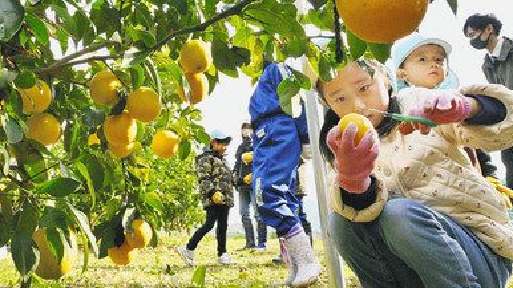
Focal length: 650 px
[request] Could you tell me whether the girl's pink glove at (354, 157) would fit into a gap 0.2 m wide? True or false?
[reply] true
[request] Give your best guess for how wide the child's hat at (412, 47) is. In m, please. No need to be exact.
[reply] Somewhere near 0.2 m.
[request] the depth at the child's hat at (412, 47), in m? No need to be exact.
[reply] Looks like 1.6 m.
